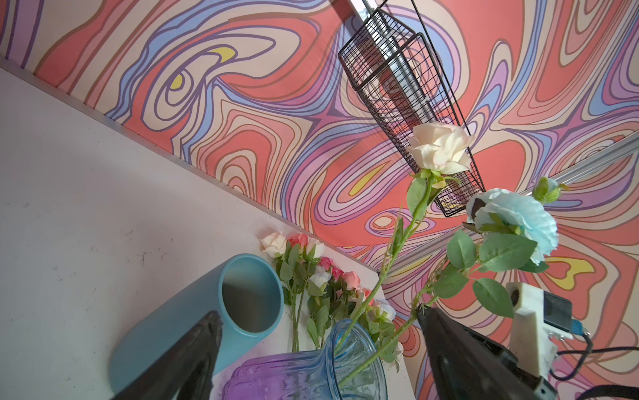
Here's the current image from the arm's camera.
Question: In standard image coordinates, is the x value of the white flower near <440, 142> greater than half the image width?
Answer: yes

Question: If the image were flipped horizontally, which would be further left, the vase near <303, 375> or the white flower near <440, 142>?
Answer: the white flower

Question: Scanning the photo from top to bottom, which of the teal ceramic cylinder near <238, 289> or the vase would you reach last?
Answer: the vase

